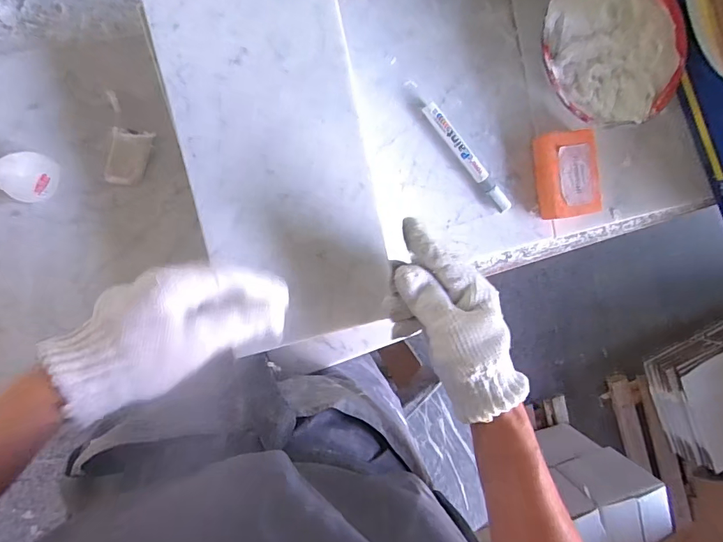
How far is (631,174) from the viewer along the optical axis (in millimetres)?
538

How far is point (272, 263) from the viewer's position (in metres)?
0.368

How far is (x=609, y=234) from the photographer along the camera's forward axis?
548 mm

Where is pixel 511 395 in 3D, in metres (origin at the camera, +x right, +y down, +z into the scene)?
(0.106, 0.088, 0.307)

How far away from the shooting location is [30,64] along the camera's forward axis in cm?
39.0

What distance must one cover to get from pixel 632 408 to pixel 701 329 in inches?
14.60

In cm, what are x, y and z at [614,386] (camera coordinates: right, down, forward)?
(83.3, 38.0, 143.5)

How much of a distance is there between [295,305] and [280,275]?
0.095 feet

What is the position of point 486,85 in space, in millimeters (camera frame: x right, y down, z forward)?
(141, -209, 488)

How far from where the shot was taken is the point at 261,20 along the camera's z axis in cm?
35.2

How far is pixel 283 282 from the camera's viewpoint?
372 millimetres

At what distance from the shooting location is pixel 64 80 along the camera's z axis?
39.6cm

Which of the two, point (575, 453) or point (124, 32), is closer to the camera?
point (124, 32)

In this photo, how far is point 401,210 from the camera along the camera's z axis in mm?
478

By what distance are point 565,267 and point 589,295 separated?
0.167 metres

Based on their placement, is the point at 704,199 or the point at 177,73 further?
the point at 704,199

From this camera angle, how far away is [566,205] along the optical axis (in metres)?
0.480

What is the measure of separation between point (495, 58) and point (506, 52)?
0.016 metres

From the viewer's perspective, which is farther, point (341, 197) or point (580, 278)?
point (580, 278)

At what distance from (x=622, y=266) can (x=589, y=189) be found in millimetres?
1191

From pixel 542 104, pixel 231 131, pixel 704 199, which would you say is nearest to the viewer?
pixel 231 131

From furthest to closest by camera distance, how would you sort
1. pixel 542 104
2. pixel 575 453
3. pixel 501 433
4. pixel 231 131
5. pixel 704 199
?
1. pixel 575 453
2. pixel 704 199
3. pixel 542 104
4. pixel 231 131
5. pixel 501 433

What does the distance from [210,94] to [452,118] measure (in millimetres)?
263
